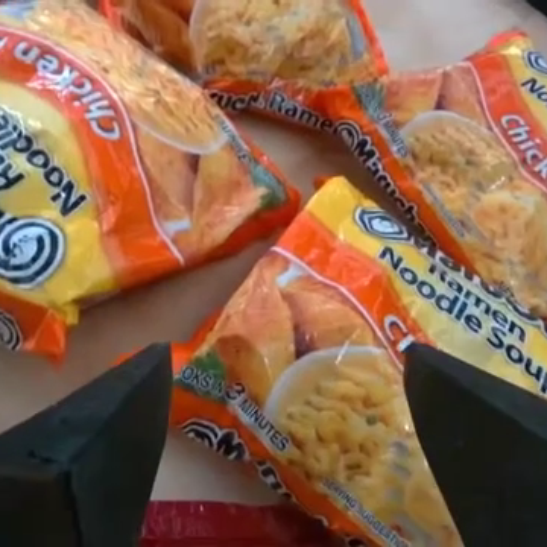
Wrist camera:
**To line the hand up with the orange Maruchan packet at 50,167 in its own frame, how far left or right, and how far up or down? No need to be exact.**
The gripper should go 63 millimeters left and 38 millimeters up.

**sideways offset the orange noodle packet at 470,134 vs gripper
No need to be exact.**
Approximately 78 millimeters right.

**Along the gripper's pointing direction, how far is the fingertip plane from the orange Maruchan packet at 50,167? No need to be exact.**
Roughly 38 millimeters ahead of the tips.

